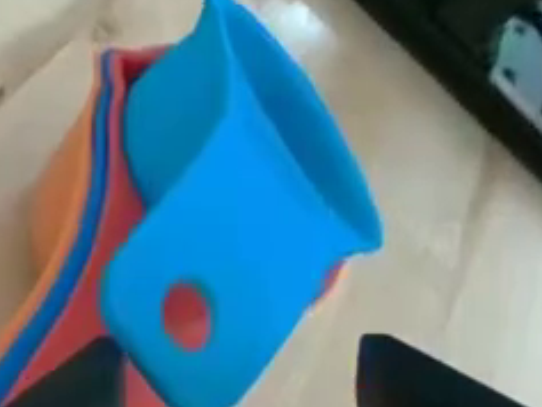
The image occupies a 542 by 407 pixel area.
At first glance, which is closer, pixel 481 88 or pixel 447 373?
pixel 447 373

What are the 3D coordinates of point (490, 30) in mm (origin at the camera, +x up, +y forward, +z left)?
(88, 403, -111)

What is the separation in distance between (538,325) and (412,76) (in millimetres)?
139

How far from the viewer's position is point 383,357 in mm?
99

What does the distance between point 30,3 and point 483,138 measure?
0.841ft

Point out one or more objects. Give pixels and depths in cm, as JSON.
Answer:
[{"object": "light blue cup", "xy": [245, 165], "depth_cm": 12.0}]

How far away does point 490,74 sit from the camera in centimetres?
40.9

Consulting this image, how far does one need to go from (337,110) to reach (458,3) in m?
0.101

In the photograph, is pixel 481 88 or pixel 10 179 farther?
pixel 481 88

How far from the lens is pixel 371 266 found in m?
0.304

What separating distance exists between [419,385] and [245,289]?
0.036 meters

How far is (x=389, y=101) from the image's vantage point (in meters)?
0.375

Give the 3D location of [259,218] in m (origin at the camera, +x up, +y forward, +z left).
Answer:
(-0.002, 0.119, 0.002)

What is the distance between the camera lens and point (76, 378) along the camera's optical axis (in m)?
0.085

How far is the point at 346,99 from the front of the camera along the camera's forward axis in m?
0.352

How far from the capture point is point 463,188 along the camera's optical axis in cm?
37.7

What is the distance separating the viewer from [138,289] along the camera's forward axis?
4.27 inches
